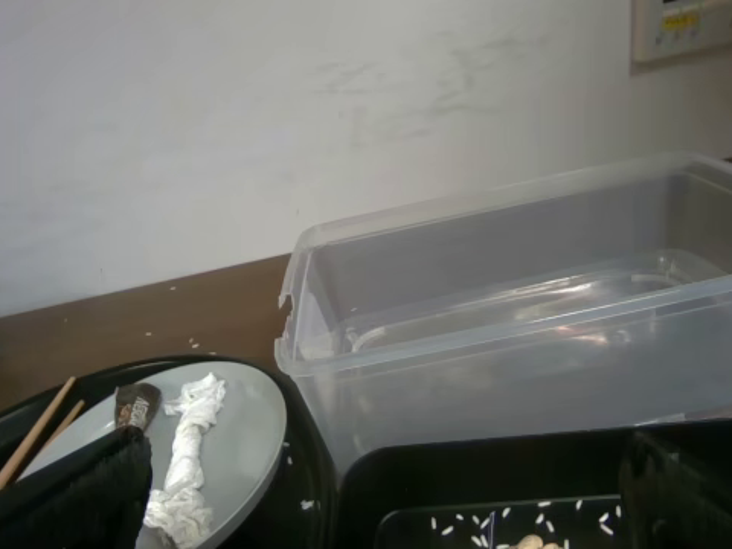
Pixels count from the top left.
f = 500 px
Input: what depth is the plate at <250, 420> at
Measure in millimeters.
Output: 372 millimeters or so.
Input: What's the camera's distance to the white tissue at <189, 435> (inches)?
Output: 14.0 inches.
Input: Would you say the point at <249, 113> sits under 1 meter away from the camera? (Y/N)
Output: Y
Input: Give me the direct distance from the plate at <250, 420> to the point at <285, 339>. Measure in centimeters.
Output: About 13.3 centimeters apart.
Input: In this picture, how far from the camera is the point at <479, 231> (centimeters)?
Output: The point at <479, 231> sits about 41.3 centimeters away.
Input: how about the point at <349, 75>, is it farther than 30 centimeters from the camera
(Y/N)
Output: Y
